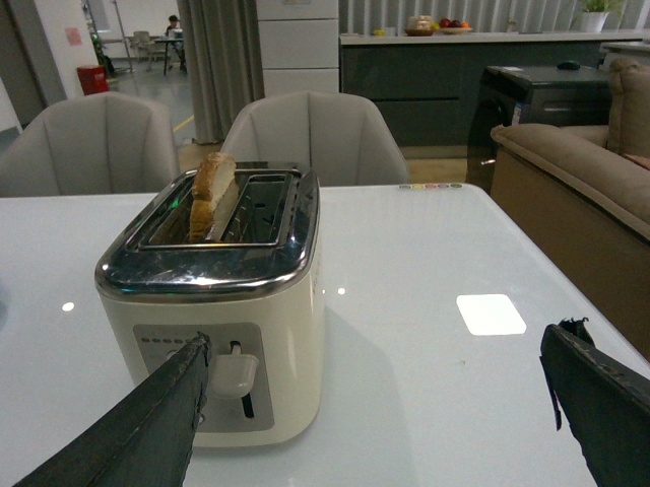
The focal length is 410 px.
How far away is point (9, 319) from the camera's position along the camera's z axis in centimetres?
51.6

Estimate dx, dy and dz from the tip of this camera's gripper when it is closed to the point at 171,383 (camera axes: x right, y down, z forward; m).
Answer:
(-0.039, 0.005, -0.019)

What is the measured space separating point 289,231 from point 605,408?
247 mm

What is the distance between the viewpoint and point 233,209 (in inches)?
14.63

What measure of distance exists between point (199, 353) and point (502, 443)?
35.5 cm

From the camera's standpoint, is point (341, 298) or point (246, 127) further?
point (246, 127)

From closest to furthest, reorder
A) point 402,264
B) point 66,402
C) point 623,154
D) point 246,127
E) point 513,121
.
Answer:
point 66,402 → point 402,264 → point 246,127 → point 623,154 → point 513,121

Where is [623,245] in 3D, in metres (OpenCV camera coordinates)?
(0.755, -0.008, 1.018)

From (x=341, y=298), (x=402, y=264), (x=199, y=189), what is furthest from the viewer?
(x=402, y=264)

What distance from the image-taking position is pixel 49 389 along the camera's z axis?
42.0 cm

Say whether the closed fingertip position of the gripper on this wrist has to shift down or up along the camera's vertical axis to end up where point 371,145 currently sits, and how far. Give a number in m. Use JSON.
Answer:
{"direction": "up", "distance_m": 0.275}

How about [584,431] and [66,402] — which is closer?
[584,431]

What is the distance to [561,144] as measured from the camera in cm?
134.0

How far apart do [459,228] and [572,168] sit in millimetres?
769

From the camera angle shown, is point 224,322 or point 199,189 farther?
point 199,189

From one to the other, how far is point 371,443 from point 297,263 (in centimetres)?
19.7

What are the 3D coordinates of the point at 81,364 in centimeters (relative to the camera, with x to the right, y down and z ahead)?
(-27.4, 13.1, 44.9)

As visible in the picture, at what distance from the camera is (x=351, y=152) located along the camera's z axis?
1023mm

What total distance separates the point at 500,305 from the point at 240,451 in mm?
362

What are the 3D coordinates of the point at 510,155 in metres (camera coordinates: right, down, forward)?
(0.734, -0.370, 1.604)

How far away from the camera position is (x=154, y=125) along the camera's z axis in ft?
3.280

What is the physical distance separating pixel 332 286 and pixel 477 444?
273 mm

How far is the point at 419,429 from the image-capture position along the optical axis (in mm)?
372

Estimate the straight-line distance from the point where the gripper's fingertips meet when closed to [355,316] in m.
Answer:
0.418

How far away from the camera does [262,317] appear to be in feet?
0.837

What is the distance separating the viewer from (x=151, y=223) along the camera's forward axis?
321 millimetres

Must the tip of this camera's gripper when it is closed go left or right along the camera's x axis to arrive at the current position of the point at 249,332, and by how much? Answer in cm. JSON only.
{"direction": "left", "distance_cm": 5.7}
